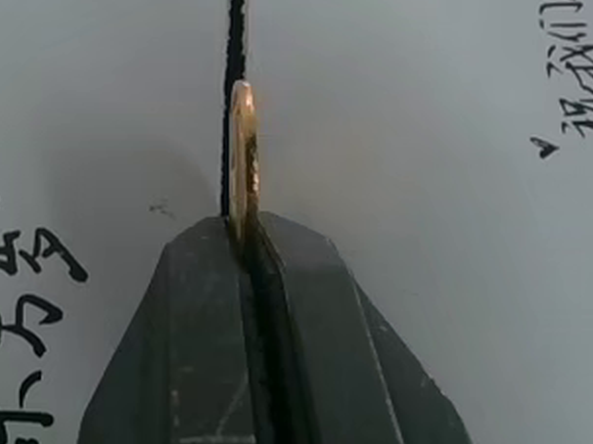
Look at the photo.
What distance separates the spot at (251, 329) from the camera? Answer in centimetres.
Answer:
Around 7.6 cm
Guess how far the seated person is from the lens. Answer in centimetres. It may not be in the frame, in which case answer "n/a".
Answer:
n/a
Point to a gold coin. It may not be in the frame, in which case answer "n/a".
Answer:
(241, 161)
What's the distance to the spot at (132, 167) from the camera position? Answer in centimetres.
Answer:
Around 11.3 cm
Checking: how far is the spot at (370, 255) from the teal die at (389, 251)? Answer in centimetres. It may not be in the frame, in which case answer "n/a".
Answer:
n/a
